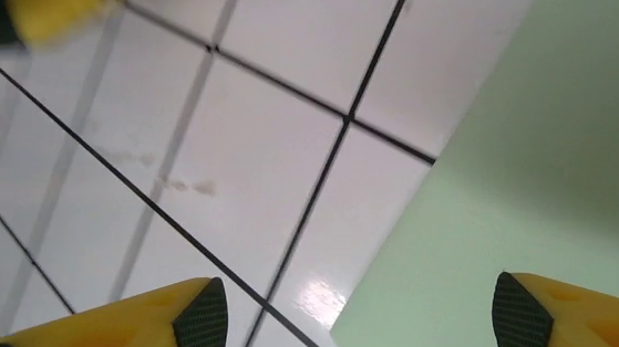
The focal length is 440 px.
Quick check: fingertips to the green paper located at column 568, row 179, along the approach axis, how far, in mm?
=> ~64 mm
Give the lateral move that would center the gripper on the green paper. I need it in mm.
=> 75 mm right
